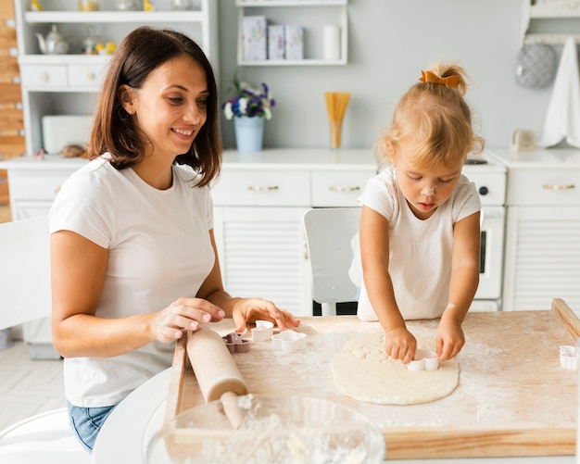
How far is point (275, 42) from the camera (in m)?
3.23
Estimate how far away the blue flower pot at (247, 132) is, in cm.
320.9
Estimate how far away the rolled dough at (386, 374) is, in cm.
102.9
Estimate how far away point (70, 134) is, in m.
3.17
